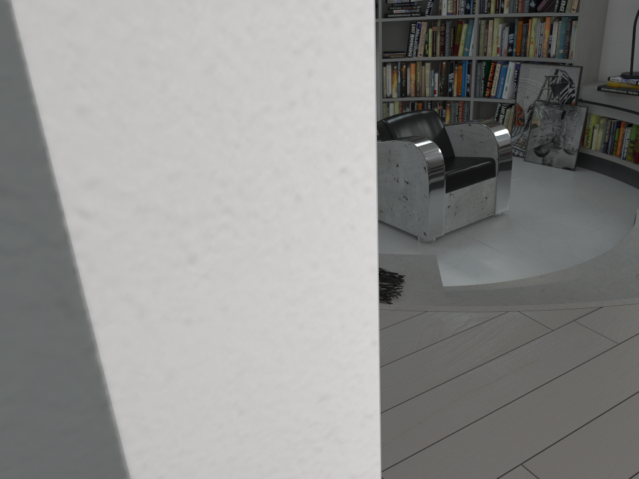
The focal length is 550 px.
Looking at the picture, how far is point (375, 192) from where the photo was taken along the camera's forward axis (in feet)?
1.02

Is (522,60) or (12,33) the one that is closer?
(12,33)

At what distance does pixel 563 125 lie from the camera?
4.82 m

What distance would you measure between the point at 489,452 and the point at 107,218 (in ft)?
3.49

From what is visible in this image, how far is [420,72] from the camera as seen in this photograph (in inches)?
218

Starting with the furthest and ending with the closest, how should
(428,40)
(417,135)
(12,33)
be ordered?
(428,40)
(417,135)
(12,33)

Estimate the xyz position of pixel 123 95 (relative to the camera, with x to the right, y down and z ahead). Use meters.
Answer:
(-0.08, -0.05, 0.23)

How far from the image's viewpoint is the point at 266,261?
29 centimetres

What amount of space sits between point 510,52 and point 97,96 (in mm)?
5494

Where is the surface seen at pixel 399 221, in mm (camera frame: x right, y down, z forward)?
(539, -12, 3750)

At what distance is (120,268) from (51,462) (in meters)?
0.10

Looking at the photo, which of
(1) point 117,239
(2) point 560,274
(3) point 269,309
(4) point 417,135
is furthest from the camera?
(4) point 417,135

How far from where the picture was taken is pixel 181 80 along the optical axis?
237 millimetres

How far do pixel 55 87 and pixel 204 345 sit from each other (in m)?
0.14

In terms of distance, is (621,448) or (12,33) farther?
(621,448)

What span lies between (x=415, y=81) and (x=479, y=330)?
14.7 feet

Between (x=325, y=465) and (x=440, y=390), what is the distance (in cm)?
98

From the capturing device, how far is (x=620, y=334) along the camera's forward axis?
4.70ft

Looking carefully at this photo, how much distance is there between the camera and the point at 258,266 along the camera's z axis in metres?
0.29

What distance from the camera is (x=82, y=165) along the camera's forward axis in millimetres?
228

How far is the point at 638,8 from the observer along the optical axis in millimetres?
4477

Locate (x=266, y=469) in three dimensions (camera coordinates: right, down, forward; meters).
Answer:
(-0.03, 0.15, 0.33)
